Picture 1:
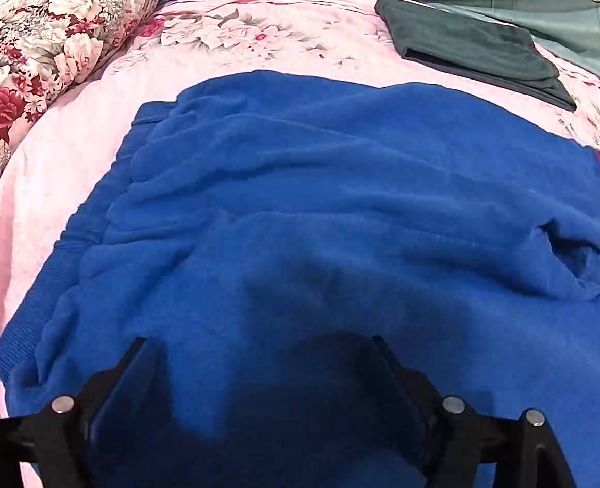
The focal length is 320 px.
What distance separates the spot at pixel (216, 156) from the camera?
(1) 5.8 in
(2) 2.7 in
(1)
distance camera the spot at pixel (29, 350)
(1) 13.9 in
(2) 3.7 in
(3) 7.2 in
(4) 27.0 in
(2)
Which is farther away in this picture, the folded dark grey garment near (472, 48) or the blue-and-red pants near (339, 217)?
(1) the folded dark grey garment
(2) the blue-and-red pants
(1)
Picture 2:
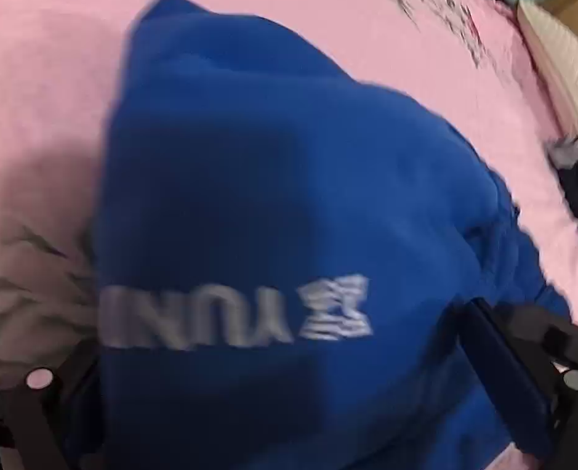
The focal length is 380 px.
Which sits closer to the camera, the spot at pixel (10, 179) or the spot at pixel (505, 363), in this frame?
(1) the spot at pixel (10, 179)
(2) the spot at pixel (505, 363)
(2)
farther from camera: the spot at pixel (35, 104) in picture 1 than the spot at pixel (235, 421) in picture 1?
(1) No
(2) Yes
(2)
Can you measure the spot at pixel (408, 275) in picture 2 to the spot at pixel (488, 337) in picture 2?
1.1 in
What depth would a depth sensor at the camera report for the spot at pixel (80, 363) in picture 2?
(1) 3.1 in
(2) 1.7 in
(1)
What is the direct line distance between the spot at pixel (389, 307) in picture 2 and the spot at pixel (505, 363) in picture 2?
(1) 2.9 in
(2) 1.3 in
(2)
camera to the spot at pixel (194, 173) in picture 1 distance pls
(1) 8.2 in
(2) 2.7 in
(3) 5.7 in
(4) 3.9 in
(3)
